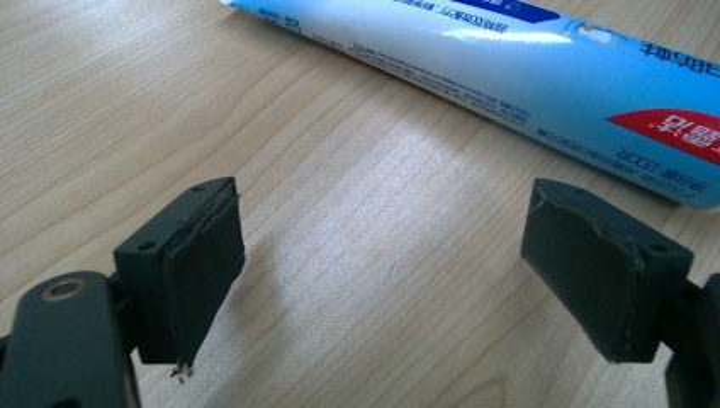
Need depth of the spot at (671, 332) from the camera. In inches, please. Approx. 2.5 in
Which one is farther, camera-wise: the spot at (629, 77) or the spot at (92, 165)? The spot at (92, 165)
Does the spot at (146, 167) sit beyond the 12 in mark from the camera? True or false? False
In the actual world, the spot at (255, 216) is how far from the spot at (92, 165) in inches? Approx. 2.4 in
